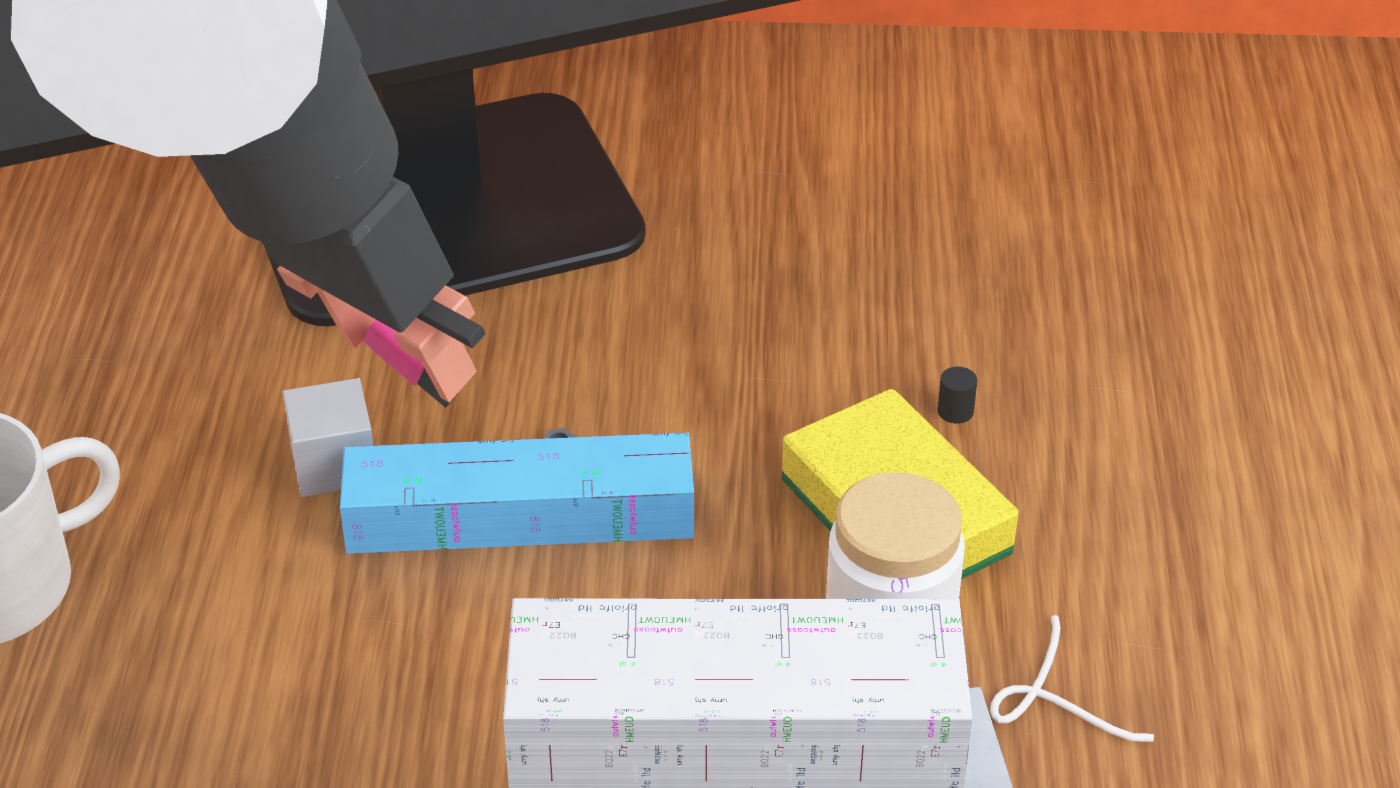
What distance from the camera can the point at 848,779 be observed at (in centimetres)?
92.6

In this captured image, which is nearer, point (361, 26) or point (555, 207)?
point (361, 26)

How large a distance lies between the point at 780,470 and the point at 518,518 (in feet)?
0.495

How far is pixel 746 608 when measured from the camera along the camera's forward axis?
94.1 centimetres

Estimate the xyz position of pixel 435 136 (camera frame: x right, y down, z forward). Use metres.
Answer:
(-0.159, -0.154, 1.435)

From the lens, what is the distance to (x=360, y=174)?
869 millimetres

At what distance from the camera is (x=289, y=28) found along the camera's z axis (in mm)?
766

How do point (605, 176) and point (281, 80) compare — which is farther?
point (605, 176)

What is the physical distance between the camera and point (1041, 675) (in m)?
1.188

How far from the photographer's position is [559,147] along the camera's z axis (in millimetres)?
1496

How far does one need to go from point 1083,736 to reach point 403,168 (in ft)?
1.802

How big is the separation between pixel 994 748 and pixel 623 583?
22.2 cm

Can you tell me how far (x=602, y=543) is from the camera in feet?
4.130

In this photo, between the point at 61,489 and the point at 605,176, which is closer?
the point at 61,489

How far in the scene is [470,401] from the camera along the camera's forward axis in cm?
133.9

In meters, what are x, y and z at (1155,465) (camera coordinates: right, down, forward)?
(0.248, 0.039, 1.303)

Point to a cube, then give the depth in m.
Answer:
(325,431), 1.260 m

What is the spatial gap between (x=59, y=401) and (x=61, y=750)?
0.253m
